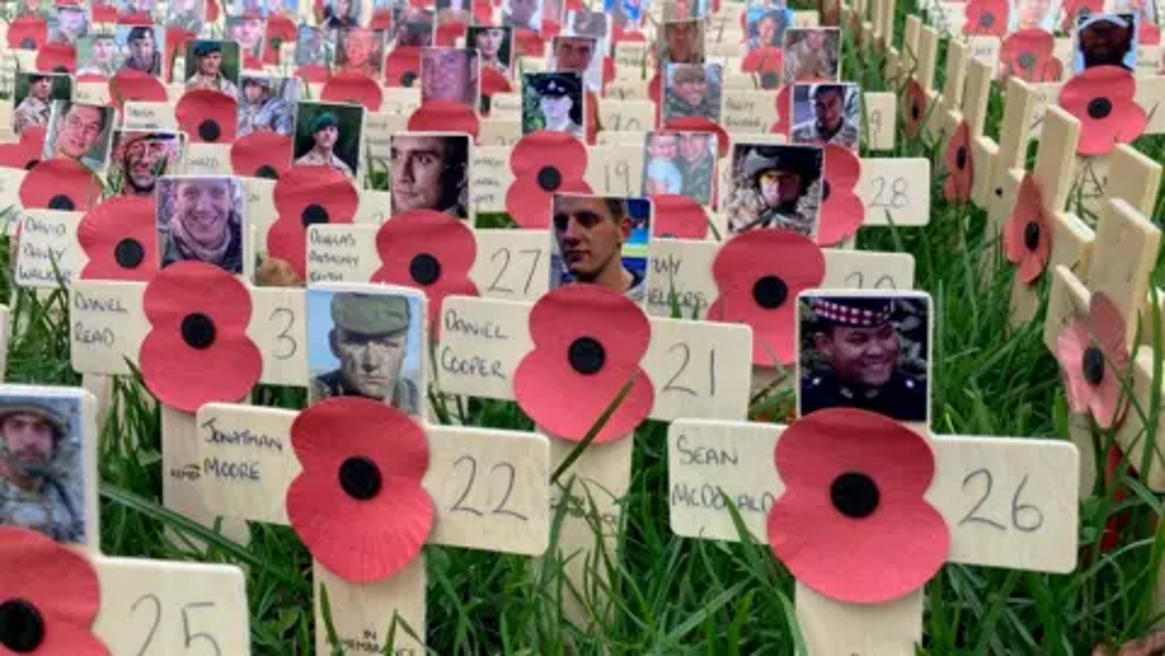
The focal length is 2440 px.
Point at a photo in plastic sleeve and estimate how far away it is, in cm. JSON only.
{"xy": [865, 353], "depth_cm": 50.0}
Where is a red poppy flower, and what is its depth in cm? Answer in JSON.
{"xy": [857, 506], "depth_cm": 50.9}
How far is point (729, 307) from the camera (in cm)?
65.5
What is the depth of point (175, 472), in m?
0.602
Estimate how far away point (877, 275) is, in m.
0.653
